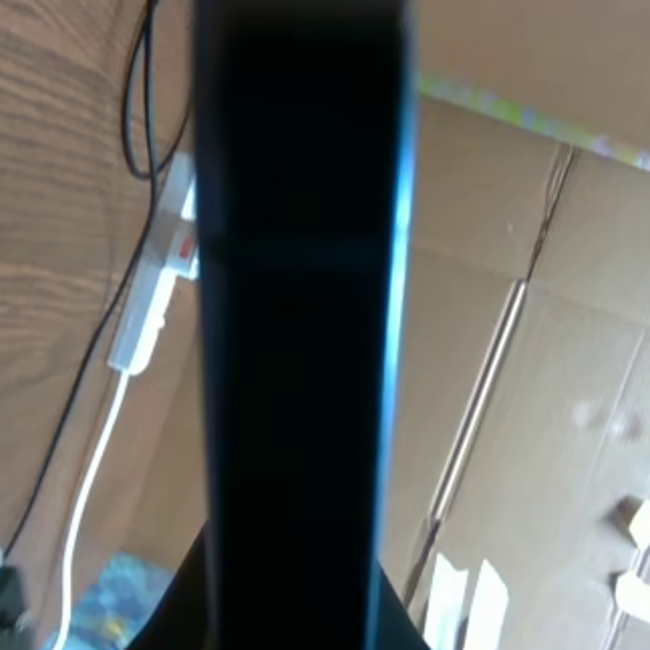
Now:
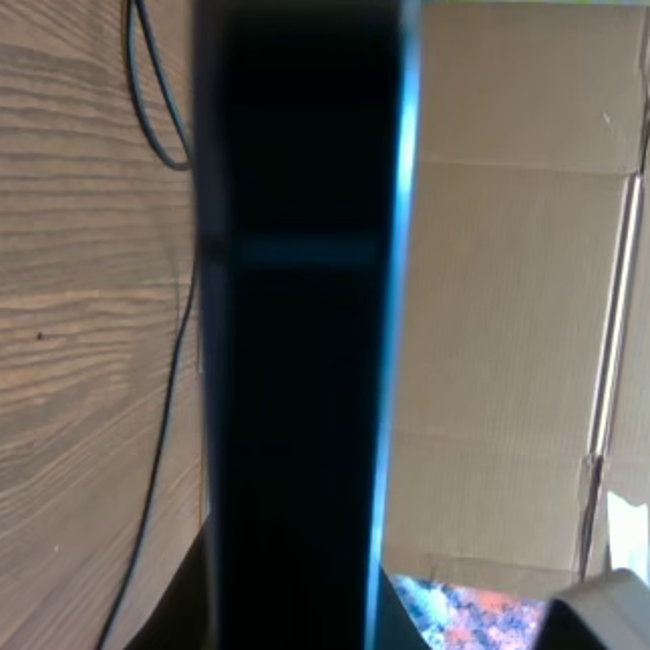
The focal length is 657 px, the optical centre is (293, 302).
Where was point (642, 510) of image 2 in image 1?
[463, 575]
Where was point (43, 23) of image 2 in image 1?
[73, 33]
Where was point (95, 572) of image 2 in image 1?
out of view
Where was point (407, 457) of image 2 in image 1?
hidden
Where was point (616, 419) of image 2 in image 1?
[459, 490]
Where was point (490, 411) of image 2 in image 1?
hidden
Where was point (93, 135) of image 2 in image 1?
[83, 135]
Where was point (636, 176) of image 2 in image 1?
[523, 282]
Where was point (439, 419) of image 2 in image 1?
hidden
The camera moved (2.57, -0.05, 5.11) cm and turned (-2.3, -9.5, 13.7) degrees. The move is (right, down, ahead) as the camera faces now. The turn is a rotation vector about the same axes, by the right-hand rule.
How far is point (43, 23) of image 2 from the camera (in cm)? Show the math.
In image 1: (73, 33)
Lens distortion: small
Corrected for the turn = (73, 33) rotated by (2.3, 9.5, -13.7) degrees = (128, 61)
Disparity in x = 128 - 43 = 85 px
Pixels from centre = 128 - 293 = -165 px
Depth = (focal length * move right - pixels from centre * move ahead) / disparity = (657 * 2.57 - (-165) * 5.11) / 85 = (1688.49 - (-843.15)) / 85 = 2531.64 / 85 = 29.8 cm
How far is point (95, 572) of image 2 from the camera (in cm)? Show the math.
In image 1: out of view, so can't triangulate
Depth by eye: about 40.6 cm
